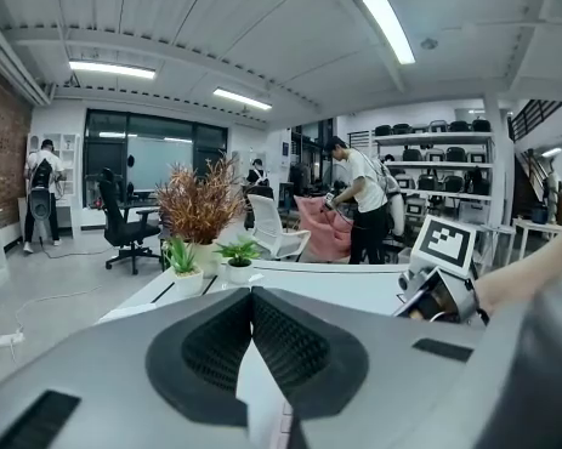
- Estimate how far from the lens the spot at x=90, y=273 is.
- 1.296 m
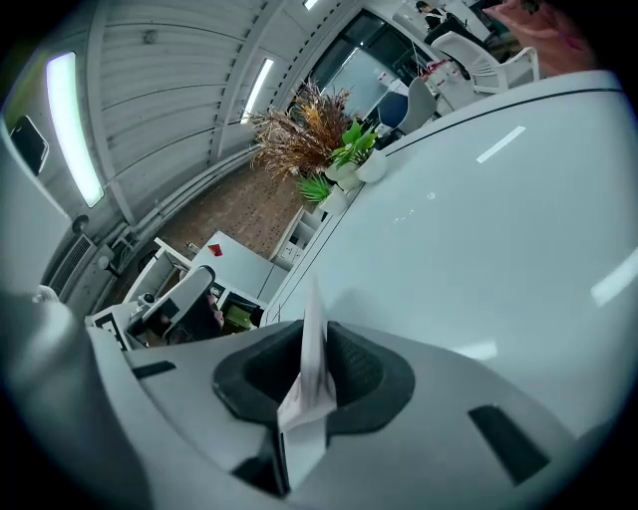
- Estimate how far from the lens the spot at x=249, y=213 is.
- 2.672 m
